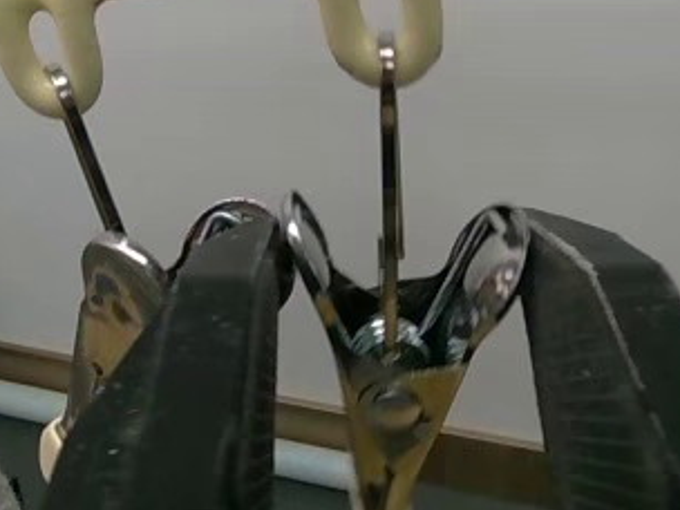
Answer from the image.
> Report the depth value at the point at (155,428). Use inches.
around 2.6 inches
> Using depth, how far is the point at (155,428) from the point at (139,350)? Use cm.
around 1.0 centimetres
